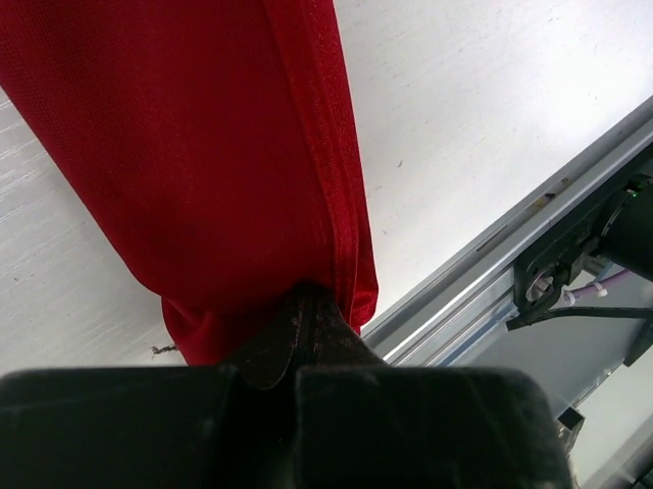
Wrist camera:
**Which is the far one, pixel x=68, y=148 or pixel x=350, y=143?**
Pixel x=350, y=143.

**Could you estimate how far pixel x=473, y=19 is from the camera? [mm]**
146 mm.

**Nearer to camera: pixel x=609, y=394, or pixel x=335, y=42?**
Pixel x=335, y=42.

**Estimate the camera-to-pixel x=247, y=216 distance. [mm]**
124 mm.

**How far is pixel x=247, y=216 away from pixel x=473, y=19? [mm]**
111 mm.

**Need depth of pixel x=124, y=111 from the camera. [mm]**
98 mm.

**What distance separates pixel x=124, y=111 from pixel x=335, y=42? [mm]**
60 mm.

